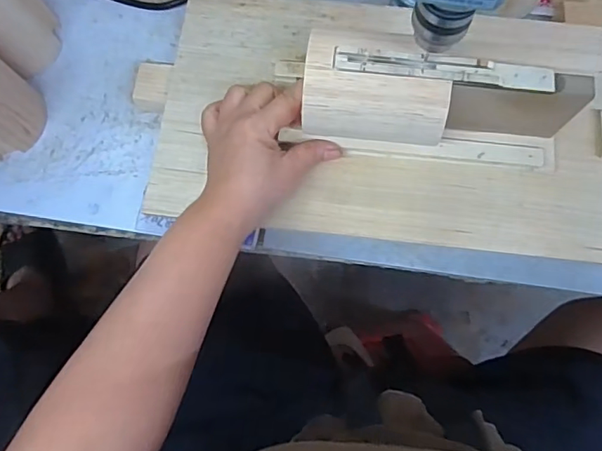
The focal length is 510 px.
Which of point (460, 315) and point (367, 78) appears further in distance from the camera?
point (460, 315)

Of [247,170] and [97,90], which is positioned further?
[97,90]

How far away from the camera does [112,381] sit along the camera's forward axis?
0.986ft

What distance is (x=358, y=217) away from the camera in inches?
15.81

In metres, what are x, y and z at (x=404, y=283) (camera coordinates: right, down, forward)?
(0.215, 0.114, 1.044)

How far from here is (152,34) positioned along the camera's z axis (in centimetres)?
47.6

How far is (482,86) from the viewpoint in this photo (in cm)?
32.8

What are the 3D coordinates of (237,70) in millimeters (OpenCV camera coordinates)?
(-53, -135, 431)

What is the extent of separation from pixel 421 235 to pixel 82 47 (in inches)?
14.09

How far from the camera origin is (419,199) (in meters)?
0.400

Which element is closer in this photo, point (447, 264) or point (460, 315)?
point (447, 264)

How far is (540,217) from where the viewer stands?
0.388m

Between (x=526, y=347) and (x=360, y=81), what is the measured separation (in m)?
0.391

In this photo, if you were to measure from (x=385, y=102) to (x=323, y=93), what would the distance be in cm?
4.3

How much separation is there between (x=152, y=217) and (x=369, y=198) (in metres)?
0.185

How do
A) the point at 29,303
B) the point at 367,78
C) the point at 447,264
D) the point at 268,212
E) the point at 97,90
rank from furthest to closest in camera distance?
the point at 29,303 > the point at 97,90 > the point at 447,264 > the point at 268,212 > the point at 367,78

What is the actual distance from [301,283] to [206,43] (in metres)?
0.763

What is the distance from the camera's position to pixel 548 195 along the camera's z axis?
39.1cm

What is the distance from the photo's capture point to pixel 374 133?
0.355 meters

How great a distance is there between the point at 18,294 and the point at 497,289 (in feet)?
3.207

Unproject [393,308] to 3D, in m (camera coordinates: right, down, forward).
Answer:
(0.194, 0.167, 1.052)

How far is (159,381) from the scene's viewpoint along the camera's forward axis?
0.312 metres

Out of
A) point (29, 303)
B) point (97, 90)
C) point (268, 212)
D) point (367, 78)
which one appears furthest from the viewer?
point (29, 303)
